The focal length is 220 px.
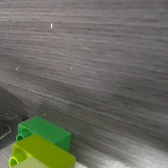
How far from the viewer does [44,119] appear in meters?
0.154

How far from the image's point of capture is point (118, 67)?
0.122 metres

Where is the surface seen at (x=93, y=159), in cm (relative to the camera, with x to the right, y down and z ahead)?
(0.5, 4.4, 14.1)

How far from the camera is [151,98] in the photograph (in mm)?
117

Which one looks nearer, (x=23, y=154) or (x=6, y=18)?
(x=23, y=154)

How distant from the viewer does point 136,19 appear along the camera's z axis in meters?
0.114

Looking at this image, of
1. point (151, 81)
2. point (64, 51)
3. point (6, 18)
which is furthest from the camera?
point (6, 18)

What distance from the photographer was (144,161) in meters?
0.124

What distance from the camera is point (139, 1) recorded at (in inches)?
4.41

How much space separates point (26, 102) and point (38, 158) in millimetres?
56

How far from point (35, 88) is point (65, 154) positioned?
52 millimetres

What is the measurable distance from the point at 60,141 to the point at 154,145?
0.052 metres

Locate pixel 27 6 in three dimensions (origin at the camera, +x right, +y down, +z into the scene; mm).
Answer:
(-39, -48, 146)

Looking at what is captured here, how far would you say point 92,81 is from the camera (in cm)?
13.2

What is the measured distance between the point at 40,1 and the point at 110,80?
64mm

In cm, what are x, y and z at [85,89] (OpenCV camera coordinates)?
(0.0, 0.3, 13.5)

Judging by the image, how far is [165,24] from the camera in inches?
4.27

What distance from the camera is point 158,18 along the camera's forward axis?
0.359 ft

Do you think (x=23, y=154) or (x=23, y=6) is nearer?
(x=23, y=154)

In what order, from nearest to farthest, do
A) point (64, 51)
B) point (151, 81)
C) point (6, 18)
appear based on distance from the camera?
point (151, 81), point (64, 51), point (6, 18)

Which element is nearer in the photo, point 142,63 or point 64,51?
point 142,63

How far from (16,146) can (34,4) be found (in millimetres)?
85

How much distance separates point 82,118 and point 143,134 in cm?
3.6
